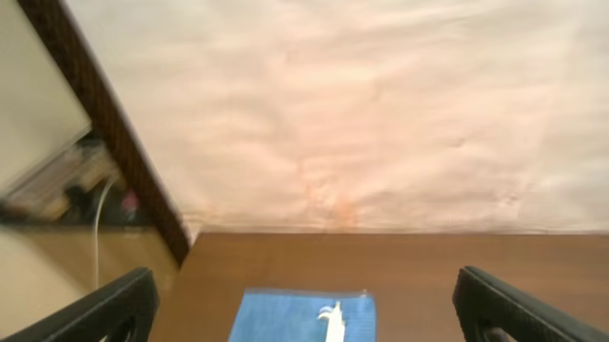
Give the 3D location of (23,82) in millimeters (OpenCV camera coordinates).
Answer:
(-900, -295, 1001)

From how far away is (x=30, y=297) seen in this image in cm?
111.7

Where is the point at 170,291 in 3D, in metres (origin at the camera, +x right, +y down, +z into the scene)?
(-0.307, 0.287, 0.738)

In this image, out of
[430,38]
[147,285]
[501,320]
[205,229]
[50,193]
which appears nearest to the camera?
[501,320]

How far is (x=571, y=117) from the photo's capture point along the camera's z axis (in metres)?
0.54

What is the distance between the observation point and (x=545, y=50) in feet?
1.59

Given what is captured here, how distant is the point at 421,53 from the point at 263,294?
580 millimetres

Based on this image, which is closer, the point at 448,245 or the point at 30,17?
the point at 30,17

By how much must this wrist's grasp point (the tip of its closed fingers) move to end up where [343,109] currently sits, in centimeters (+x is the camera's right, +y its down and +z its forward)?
(8.6, -15.6, 49.7)

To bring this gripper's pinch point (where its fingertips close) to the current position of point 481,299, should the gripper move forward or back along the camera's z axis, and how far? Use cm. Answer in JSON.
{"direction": "back", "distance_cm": 1.9}

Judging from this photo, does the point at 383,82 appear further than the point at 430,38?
Yes

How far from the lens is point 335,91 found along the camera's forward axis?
572 millimetres

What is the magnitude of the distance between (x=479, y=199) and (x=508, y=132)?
6.67 inches

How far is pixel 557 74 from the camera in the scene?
0.50 metres

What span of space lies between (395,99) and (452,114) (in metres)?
0.11

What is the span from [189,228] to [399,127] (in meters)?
0.64

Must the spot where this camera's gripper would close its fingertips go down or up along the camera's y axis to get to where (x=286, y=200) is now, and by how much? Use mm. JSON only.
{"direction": "down", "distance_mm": 35}

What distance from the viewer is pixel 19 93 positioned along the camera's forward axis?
99.3cm

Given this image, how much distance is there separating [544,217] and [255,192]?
2.158ft

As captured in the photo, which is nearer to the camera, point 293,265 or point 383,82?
point 383,82

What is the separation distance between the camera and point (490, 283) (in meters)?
0.08

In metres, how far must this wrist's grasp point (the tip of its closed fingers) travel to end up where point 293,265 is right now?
0.67

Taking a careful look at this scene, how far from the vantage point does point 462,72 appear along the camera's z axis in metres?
0.52

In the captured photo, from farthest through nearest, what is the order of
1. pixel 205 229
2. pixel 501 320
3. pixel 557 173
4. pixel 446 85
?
pixel 205 229
pixel 557 173
pixel 446 85
pixel 501 320

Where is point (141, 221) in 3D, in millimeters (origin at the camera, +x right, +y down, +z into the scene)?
(-477, 151, 934)

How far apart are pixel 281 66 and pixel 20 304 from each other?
1.27 m

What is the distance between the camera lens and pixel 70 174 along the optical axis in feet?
3.73
